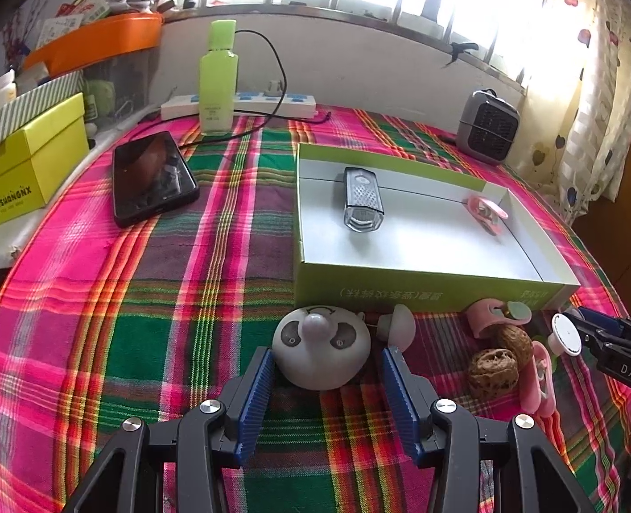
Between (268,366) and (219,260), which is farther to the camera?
(219,260)

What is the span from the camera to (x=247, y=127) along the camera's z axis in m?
0.341

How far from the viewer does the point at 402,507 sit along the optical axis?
76 mm

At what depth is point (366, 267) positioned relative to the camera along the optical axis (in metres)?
0.125

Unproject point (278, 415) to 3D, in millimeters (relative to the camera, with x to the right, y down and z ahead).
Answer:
(-17, 69, 105)

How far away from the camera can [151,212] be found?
0.183m

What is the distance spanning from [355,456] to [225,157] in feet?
0.914

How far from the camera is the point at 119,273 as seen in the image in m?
0.145

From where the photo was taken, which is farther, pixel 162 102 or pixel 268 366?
pixel 162 102

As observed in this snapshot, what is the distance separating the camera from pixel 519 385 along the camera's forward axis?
12.2 centimetres

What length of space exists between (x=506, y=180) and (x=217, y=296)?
49.8 cm

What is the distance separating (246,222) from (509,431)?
190 mm

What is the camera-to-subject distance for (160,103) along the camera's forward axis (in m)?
0.482

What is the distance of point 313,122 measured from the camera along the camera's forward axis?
37.9cm

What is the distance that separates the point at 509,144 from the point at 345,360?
52.5cm

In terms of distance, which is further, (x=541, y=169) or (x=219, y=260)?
(x=541, y=169)

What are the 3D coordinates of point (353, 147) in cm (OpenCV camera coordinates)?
(4.6, -13.6, 32.2)
